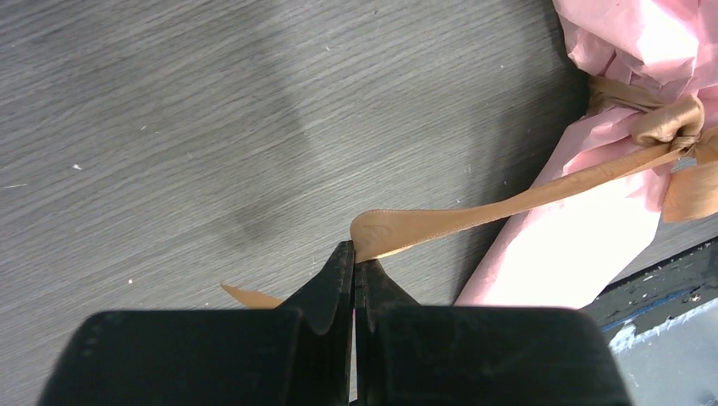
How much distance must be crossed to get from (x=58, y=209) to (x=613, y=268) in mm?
336

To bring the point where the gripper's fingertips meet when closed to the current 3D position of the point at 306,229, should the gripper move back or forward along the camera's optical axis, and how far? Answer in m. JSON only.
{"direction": "forward", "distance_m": 0.073}

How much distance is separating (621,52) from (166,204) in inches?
9.82

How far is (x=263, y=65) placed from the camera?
168 mm

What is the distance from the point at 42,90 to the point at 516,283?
287mm

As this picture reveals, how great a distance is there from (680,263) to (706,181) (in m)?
0.23

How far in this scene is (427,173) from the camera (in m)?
0.22

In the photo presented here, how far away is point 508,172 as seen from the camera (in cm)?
24.0

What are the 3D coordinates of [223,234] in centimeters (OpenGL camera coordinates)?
(-7.8, -1.8, -20.9)

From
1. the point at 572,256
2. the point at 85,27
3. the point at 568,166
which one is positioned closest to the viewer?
the point at 85,27

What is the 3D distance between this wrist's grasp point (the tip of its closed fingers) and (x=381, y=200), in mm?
81

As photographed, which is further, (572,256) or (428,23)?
(572,256)

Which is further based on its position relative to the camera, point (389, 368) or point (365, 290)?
point (365, 290)

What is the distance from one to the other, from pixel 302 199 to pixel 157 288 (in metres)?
0.10

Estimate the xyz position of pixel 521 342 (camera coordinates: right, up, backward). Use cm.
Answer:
(1.4, -1.2, -3.2)

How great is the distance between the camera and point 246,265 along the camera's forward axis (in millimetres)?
224

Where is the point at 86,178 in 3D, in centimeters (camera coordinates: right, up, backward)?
(-13.0, 1.2, -17.3)

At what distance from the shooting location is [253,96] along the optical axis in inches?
6.83

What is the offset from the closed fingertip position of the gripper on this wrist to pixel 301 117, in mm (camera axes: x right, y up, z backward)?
(-26, 62, -36)

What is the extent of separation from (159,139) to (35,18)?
60mm

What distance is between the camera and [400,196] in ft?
0.75

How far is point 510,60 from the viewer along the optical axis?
0.20m

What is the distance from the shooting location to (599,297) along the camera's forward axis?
35.6 cm

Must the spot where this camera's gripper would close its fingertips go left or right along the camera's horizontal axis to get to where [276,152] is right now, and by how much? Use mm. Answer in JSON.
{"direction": "left", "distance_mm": 40}

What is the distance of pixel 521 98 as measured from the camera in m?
0.21

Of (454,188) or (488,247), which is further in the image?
(488,247)

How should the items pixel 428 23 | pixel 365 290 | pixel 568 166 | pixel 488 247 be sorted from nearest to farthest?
1. pixel 365 290
2. pixel 428 23
3. pixel 568 166
4. pixel 488 247
